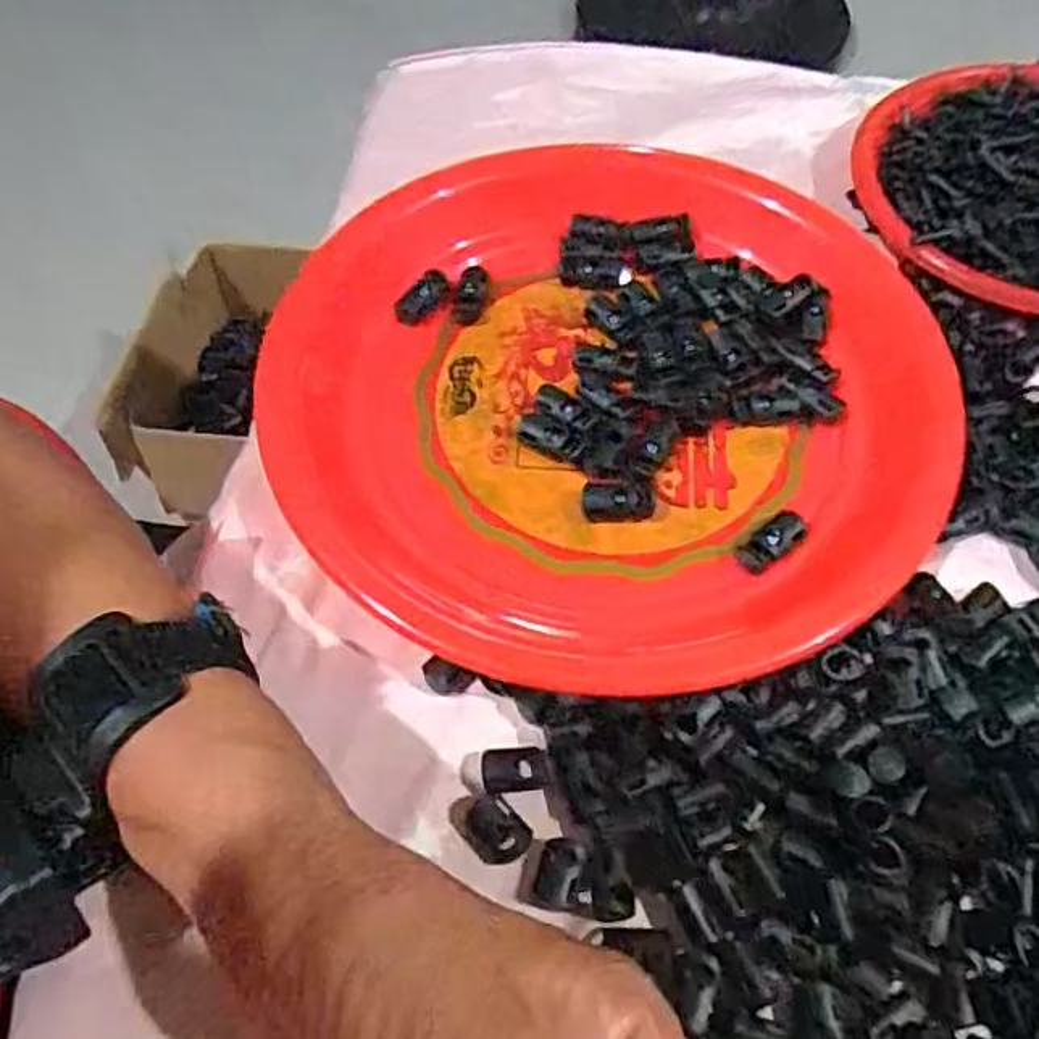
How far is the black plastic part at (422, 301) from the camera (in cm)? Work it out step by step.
Opposite edges: (398, 322), (446, 276)
Actual size ≈ 2.9 cm
Size in pixels = √((446 - 398)² + (322 - 276)²) = 66 px
Focal length ≈ 910 px
Distance = focal length · actual size / size in pixels = 910 · 2.9 / 66 = 40.0 cm
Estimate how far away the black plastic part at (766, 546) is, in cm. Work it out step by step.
Opposite edges: (740, 564), (803, 519)
Actual size ≈ 2.8 cm
Size in pixels = √((803 - 740)² + (564 - 519)²) = 77 px
Distance = focal length · actual size / size in pixels = 910 · 2.8 / 77 = 33.1 cm
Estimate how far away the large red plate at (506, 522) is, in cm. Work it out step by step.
Opposite edges: (252, 420), (963, 420)
Actual size ≈ 28.3 cm
Size in pixels = 963 - 252 = 711 px
Distance = focal length · actual size / size in pixels = 910 · 28.3 / 711 = 36.2 cm
